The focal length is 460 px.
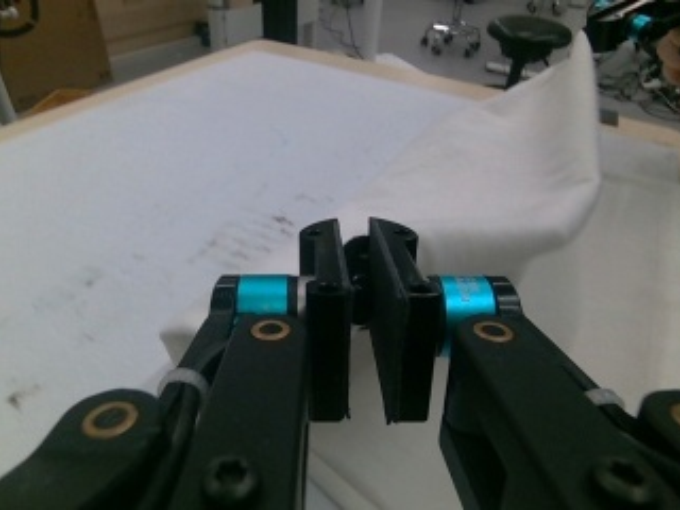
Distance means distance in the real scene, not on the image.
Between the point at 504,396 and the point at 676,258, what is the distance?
32.8cm

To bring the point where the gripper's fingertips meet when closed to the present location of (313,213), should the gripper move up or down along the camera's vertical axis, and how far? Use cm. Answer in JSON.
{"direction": "up", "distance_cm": 3.7}

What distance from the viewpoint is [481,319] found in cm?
8.0

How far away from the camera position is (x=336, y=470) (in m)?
0.186

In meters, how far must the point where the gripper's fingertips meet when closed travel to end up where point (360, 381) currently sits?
0.116

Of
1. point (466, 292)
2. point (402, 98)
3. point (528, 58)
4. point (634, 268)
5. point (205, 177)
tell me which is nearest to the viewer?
point (466, 292)

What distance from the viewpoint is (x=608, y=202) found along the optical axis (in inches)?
14.55

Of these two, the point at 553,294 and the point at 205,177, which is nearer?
the point at 553,294

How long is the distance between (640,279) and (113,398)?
32.2 centimetres

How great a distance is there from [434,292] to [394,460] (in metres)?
0.132

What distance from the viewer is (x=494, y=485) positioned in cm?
7.0

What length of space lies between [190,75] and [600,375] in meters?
0.509

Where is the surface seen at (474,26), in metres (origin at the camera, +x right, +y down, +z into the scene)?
(0.861, -1.468, 3.004)

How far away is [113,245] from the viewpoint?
0.283 metres

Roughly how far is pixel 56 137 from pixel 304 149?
220 mm

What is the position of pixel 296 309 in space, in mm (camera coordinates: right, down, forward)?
(-9, 11, 91)

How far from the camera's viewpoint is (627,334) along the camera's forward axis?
260 millimetres

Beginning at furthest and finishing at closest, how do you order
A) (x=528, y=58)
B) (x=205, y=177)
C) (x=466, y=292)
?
(x=528, y=58), (x=205, y=177), (x=466, y=292)

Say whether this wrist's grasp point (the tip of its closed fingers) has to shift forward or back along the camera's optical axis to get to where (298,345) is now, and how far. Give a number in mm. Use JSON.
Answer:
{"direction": "back", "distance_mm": 42}

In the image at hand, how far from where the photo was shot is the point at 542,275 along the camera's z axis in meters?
0.293

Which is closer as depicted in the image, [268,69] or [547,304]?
[547,304]

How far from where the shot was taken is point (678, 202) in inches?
14.86

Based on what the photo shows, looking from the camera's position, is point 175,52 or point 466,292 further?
point 175,52

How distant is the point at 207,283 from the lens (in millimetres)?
263

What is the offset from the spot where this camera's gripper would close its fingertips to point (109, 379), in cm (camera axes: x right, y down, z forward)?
(-11.0, 5.0, 9.4)

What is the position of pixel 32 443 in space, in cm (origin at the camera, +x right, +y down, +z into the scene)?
(-12.7, 7.8, 18.1)

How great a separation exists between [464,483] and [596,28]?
14.06 inches
